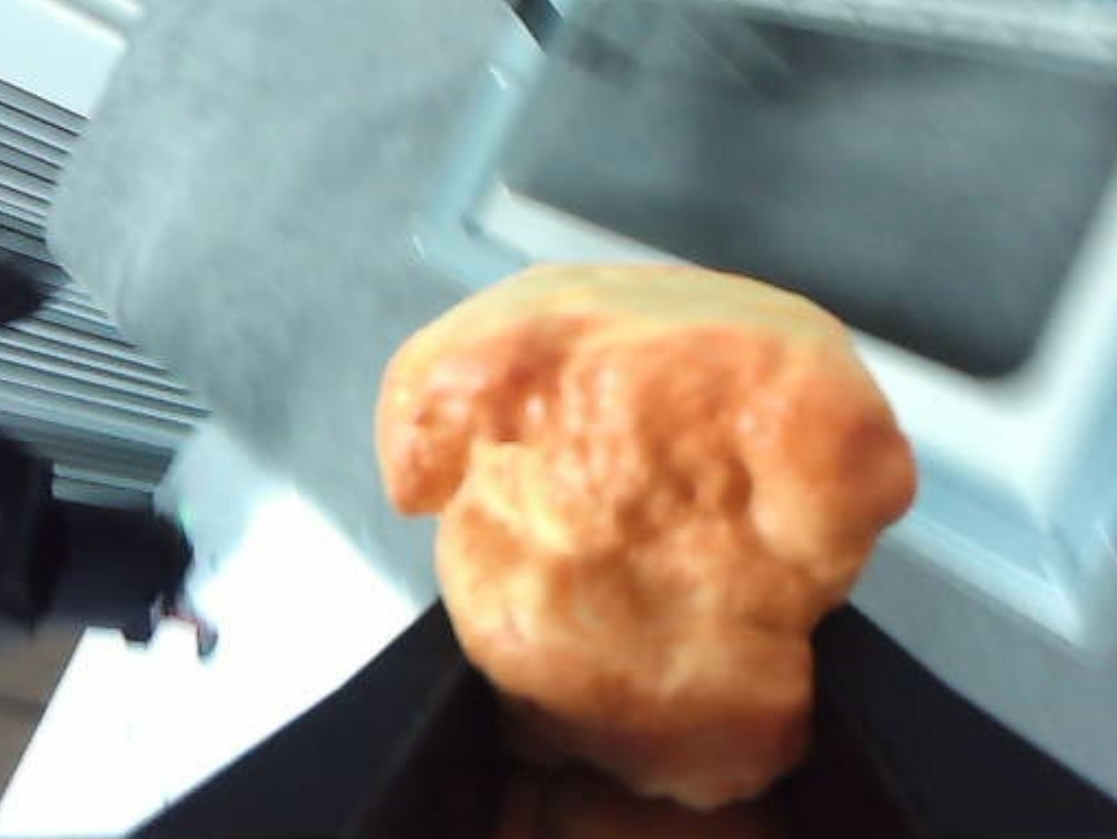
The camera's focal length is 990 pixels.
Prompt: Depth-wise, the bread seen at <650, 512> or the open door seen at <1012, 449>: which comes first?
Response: bread

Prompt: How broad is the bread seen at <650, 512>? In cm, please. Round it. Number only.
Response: 5

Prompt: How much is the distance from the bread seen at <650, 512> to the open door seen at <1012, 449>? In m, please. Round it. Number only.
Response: 0.22

